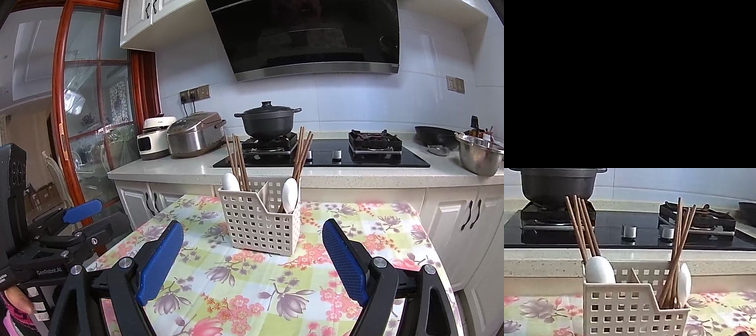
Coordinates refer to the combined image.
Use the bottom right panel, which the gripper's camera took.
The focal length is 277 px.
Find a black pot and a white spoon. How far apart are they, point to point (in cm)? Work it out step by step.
Black pot: pixel (558, 180), depth ≈ 70.7 cm
White spoon: pixel (600, 270), depth ≈ 33.7 cm
Difference across the image ≈ 26.2 cm
Depth difference = 70.7 - 33.7 = 37.0 cm
Total distance = √(difference across the image² + depth difference²) = √(26.2² + 37.0²) = 45.3 cm
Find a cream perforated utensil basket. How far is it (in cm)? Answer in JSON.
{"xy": [633, 329], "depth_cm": 36.7}
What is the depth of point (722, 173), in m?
1.166
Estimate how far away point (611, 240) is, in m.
0.684
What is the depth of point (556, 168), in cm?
69.0
